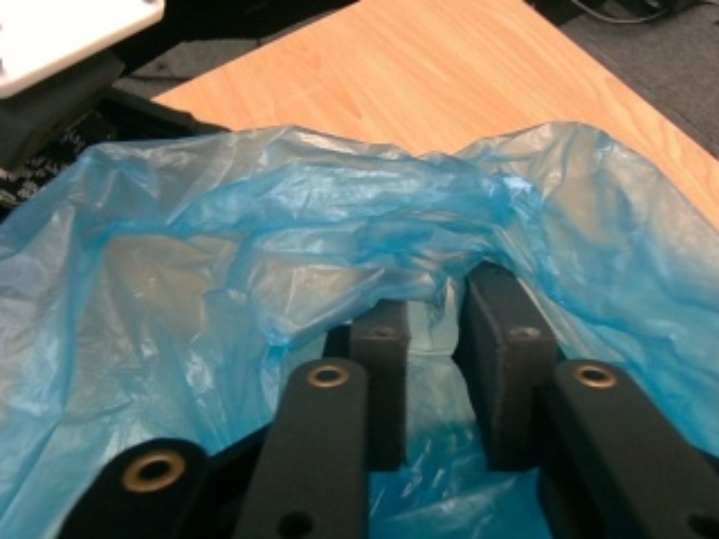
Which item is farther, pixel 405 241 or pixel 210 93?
pixel 210 93

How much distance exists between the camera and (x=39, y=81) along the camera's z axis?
146 millimetres

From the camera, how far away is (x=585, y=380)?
0.07 metres

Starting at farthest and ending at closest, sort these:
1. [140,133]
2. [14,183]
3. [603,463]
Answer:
[140,133], [14,183], [603,463]

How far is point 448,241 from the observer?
113 millimetres

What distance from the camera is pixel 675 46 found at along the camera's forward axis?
1.25 metres

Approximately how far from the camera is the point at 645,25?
1290 millimetres

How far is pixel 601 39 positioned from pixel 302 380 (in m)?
1.53

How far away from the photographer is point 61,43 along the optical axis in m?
0.14

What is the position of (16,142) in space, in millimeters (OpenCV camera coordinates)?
(-98, -37, 146)

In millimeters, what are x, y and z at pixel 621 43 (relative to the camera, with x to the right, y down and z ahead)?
(710, -613, 1271)

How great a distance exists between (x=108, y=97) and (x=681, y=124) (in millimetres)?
1340

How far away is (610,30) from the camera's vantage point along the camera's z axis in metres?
1.29

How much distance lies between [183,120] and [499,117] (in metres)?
0.26

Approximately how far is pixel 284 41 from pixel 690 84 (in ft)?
3.99

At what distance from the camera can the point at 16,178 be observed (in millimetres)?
160

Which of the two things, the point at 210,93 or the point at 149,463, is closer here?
the point at 149,463

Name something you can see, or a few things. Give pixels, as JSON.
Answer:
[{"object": "blue plastic bag", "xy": [255, 259]}]
